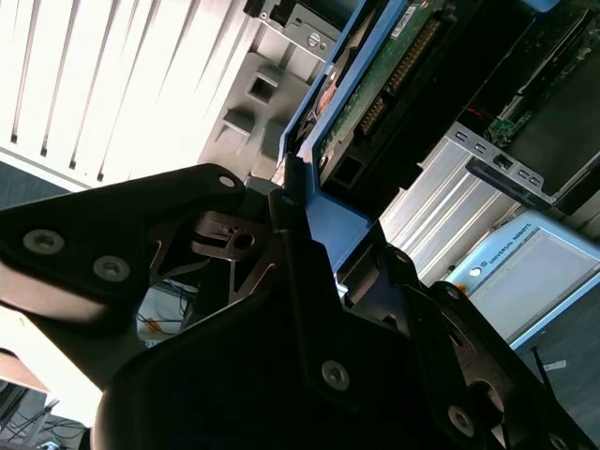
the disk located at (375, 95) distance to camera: 125 millimetres.
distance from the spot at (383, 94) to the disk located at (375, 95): 3 millimetres.
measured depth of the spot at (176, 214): 91 millimetres.
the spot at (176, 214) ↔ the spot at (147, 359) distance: 40 millimetres.
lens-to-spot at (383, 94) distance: 122 millimetres.
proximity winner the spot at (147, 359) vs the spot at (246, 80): The spot at (147, 359).
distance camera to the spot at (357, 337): 83 millimetres.
